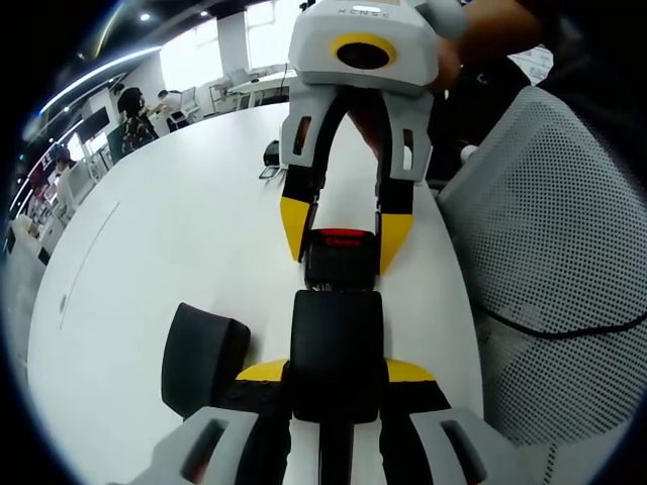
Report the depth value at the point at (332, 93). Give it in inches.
4.3 in
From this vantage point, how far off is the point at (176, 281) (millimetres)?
159 mm
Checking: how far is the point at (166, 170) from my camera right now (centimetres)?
30.3 cm
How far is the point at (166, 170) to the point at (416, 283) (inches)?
18.5 in
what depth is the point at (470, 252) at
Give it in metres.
0.184 m
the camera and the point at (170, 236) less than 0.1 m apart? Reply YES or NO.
NO
